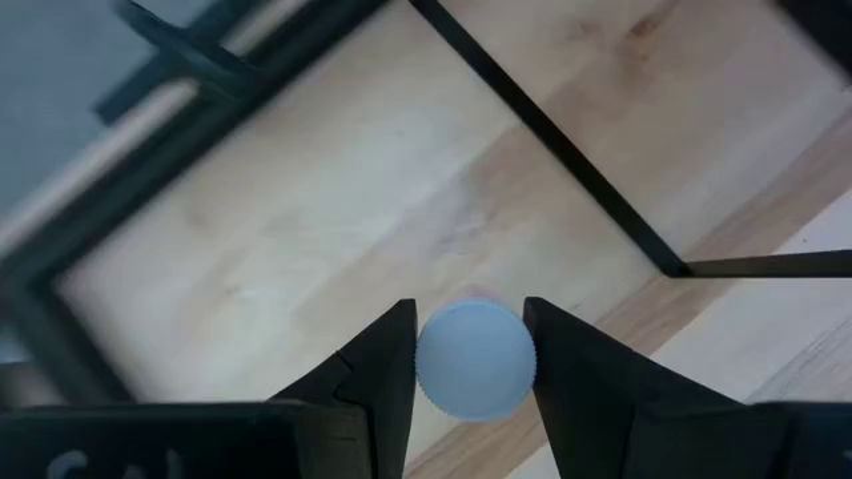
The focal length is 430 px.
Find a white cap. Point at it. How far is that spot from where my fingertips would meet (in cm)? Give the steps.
Where the fingertips would meet: pixel (470, 318), depth ≈ 11.0 cm
White cap: pixel (474, 357), depth ≈ 9.2 cm
Ahead = object depth - fingertip depth = 9.2 - 11.0 = -1.8 cm
Right of the fingertips ≈ -0.1 cm
Down from the fingertips ≈ 0.5 cm
Total distance = sqrt(ahead^2 + right^2 + down^2) = sqrt((-1.8)^2 + (-0.1)^2 + 0.5^2) = 1.9 cm
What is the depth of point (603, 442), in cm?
6.7
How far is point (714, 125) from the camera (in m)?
0.217
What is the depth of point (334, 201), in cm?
22.6
